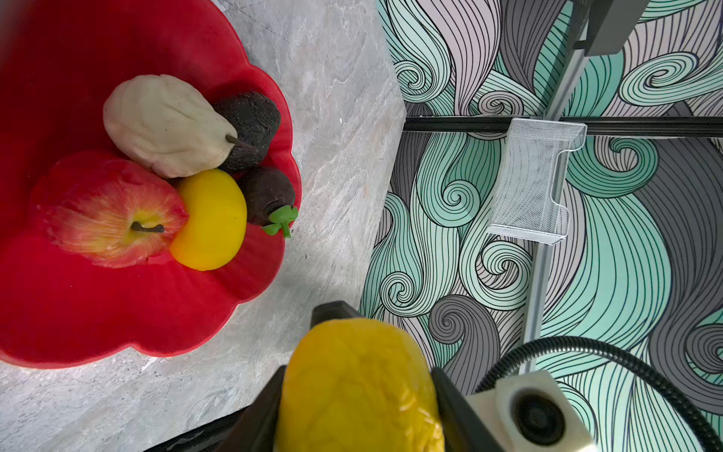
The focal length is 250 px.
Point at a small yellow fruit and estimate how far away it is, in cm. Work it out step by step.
Location: (357, 390)
Edge pixels: (282, 385), (433, 385)
Apparent size = 433 - 282 = 151 px
Physical size ≈ 4.5 cm
Depth = focal length · physical size / apparent size = 250 · 4.5 / 151 = 7.5 cm
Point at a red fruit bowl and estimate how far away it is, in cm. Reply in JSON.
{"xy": [79, 311], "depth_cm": 16.7}
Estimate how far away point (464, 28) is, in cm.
52.6
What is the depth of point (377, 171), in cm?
64.6
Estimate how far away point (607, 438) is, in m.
0.503
